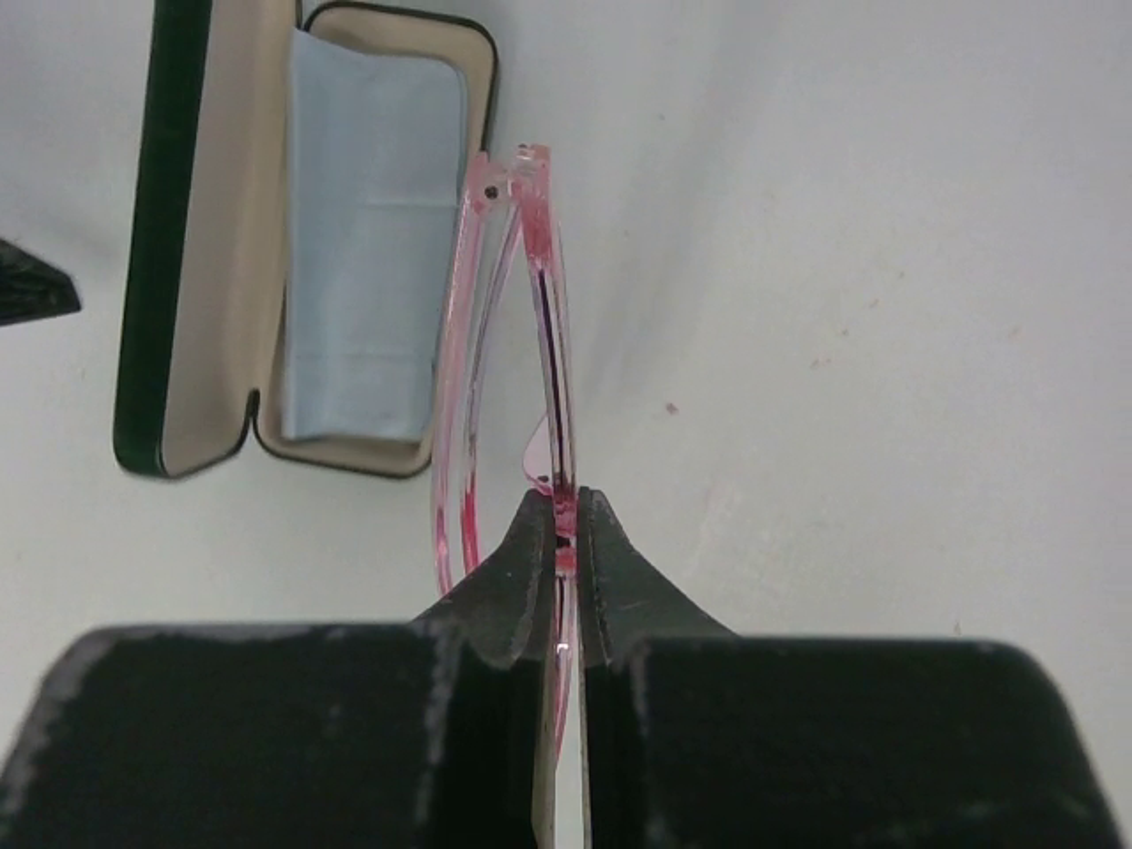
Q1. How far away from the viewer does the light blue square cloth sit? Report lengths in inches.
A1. 9.8

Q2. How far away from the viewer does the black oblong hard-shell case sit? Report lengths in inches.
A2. 10.4

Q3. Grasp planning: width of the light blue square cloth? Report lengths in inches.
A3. 2.3

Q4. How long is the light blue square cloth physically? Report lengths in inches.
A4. 5.5

